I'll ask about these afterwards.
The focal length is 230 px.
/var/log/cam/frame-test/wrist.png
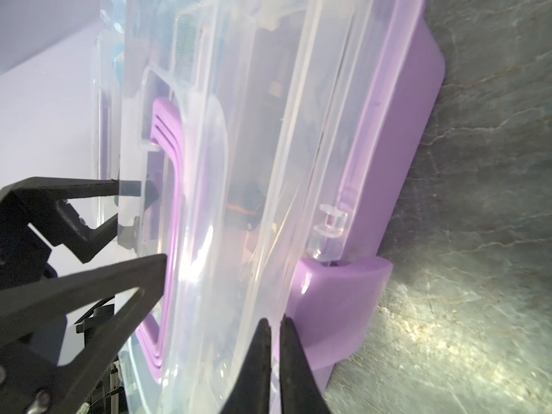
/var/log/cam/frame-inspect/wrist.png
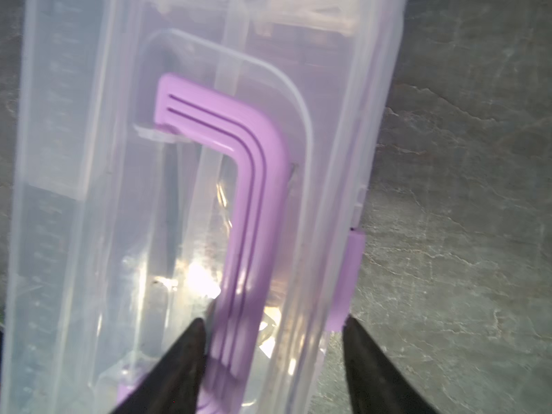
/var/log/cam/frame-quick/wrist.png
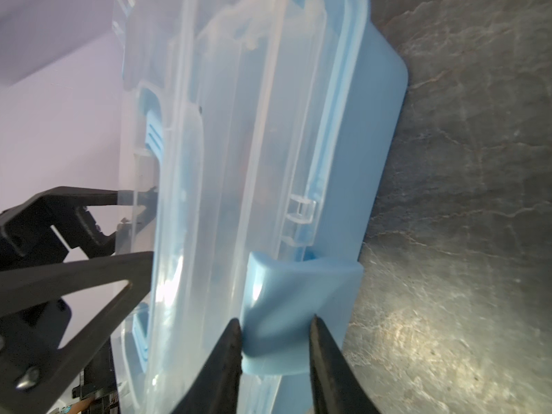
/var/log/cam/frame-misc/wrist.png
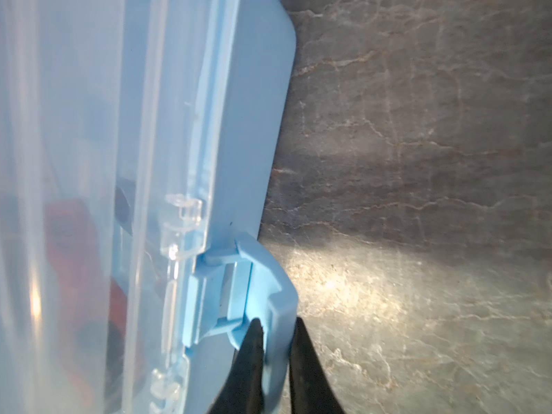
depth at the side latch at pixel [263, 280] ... 3.6 inches.
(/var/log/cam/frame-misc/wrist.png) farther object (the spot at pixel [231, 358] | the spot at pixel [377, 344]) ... The spot at pixel [377, 344].
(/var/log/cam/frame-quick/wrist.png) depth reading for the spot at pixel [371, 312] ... 6.2 inches.
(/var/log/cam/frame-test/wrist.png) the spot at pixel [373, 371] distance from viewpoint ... 6.3 inches.
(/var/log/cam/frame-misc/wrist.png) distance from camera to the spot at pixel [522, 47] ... 3.7 inches.
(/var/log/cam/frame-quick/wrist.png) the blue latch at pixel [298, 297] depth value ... 3.3 inches.
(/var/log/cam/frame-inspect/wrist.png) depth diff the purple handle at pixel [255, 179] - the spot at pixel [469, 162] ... -3.9 inches.
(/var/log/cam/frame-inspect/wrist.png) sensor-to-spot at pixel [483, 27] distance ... 6.4 inches.
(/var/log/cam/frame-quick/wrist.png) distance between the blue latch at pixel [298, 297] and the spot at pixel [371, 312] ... 3.9 inches.
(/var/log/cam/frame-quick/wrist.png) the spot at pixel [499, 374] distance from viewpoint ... 4.4 inches.
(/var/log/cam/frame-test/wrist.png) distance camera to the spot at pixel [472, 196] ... 4.7 inches.
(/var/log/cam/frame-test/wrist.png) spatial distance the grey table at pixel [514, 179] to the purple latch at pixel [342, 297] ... 3.7 inches.
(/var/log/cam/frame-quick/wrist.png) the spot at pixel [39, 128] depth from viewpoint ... 20.2 inches.
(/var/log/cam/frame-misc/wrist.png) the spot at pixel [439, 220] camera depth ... 4.6 inches.
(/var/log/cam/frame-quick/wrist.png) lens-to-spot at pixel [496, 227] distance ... 4.4 inches.
